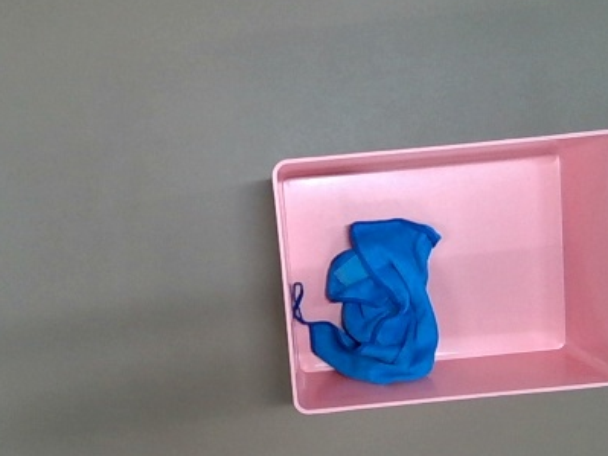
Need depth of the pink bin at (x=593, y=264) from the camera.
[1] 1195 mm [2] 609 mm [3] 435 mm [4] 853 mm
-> 2
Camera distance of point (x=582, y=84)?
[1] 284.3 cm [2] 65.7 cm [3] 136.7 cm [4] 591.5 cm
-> 2
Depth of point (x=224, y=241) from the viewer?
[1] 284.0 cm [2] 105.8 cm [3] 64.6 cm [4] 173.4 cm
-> 3
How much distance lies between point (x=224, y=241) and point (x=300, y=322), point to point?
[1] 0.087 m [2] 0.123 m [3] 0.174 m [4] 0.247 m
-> 2
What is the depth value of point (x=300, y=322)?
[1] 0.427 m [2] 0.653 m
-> 2
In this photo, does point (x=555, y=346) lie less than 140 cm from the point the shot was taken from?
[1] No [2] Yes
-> 2
